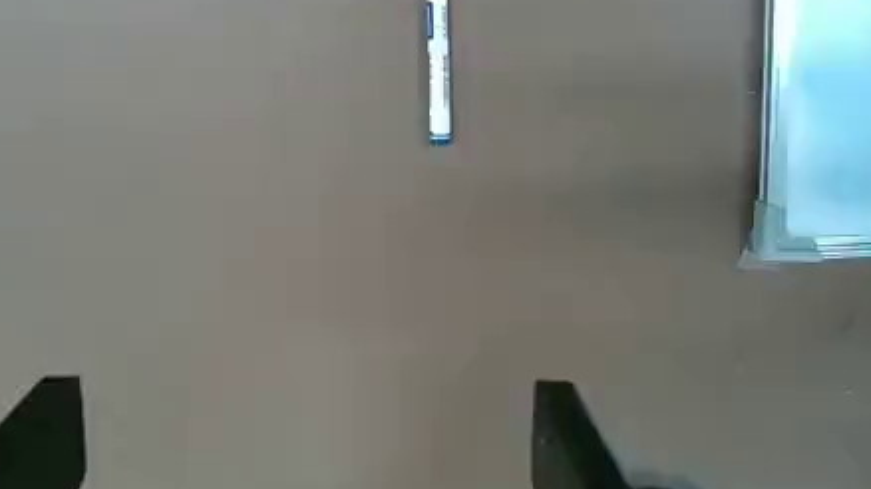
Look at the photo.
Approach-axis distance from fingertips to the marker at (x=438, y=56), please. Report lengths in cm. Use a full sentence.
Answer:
The remaining forward travel before the fingers are even with the marker at (x=438, y=56) is 43.3 cm.
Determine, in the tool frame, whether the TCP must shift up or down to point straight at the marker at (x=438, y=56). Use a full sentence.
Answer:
In the gripper frame, the vertical direction toward the marker at (x=438, y=56) is up.
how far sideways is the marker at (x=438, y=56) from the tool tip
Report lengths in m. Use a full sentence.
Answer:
Seen from the wrist camera, the marker at (x=438, y=56) is offset from the fingertips by 0.064 m right.
